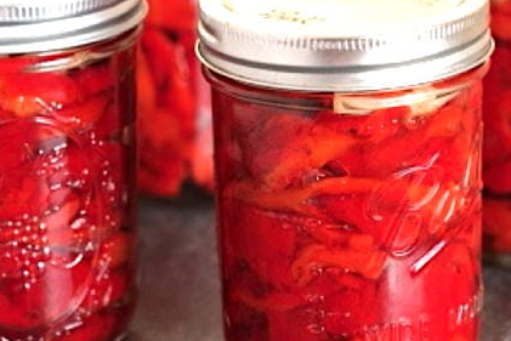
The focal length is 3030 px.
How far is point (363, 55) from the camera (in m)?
0.882
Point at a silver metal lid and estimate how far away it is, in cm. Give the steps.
Location: (344, 24)
Opposite edges: (200, 27), (487, 22)
Size in the image = sqrt((487 - 200)**2 + (27 - 22)**2) = 287 px
Real size ~ 8.5 cm
Depth = focal length * real size / size in the image = 3030 * 8.5 / 287 = 89.7 cm
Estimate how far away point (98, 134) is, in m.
0.944
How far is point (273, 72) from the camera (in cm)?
89.0
